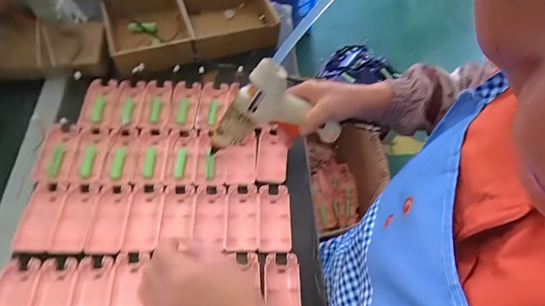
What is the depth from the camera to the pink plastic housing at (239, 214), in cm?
44.3
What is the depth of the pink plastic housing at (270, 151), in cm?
50.1
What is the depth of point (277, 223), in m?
0.440
